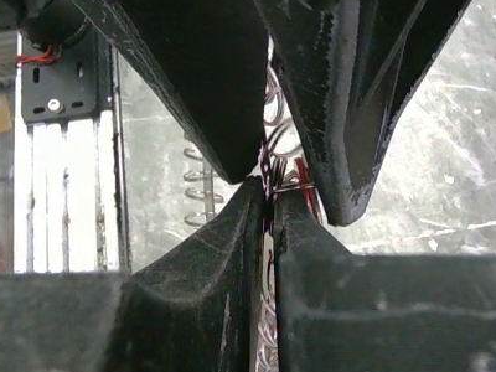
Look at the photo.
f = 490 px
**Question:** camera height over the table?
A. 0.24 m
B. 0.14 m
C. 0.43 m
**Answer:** C.

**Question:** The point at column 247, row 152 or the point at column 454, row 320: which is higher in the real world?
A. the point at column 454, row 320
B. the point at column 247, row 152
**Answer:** A.

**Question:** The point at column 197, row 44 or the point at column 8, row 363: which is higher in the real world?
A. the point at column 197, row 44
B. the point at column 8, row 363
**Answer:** B.

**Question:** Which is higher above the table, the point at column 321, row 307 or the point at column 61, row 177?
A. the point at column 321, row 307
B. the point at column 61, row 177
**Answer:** A.

